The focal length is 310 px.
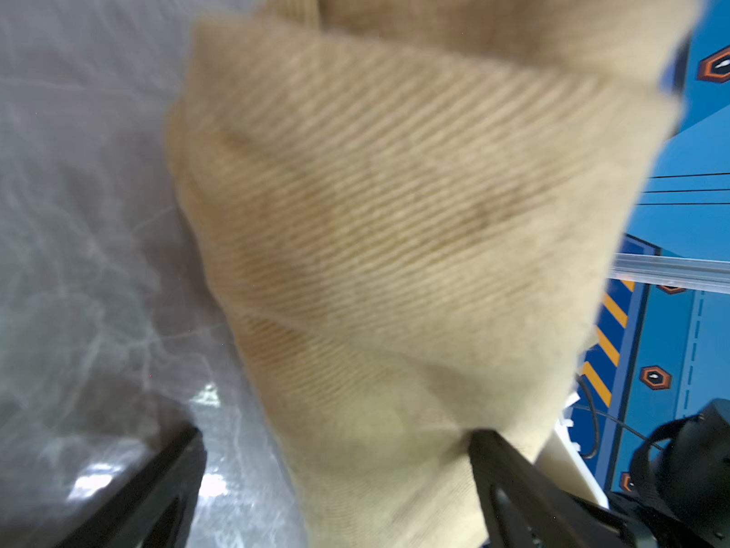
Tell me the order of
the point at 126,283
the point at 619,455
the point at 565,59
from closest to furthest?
the point at 565,59
the point at 126,283
the point at 619,455

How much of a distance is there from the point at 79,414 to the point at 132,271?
1.37 inches

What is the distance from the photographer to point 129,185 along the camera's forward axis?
0.071m

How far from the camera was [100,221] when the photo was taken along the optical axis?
0.068 metres

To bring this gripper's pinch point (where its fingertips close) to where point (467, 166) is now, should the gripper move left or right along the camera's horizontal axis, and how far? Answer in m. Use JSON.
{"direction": "right", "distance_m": 0.024}

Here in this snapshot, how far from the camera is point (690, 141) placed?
1.567 ft

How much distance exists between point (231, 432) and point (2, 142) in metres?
0.092

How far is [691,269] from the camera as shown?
0.690m

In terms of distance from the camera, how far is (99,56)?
0.208 ft

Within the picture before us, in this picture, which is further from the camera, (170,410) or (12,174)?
(170,410)

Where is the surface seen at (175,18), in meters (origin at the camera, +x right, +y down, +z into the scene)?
(-0.048, -0.060, 0.073)

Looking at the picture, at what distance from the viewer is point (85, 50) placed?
0.061 m

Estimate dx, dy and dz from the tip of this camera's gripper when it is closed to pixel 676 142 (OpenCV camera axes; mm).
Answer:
(461, -230, 390)

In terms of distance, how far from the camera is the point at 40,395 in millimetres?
64

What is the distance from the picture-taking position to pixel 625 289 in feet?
2.485

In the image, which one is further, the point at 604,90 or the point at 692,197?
the point at 692,197

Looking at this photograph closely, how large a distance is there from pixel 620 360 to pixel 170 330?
882 mm

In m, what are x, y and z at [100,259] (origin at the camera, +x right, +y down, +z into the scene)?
(-0.064, -0.003, 0.068)

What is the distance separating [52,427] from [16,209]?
0.155ft

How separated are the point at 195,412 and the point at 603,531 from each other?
103 millimetres

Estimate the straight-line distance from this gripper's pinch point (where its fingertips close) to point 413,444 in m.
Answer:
0.022

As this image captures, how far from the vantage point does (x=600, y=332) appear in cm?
74.8

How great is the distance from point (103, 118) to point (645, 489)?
329 millimetres

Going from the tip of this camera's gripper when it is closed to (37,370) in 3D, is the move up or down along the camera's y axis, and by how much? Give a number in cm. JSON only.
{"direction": "up", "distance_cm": 2.9}

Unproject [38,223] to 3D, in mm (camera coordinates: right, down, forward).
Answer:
(-70, -10, 60)

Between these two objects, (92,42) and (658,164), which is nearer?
(92,42)

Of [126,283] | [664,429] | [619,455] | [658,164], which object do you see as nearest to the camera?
[126,283]
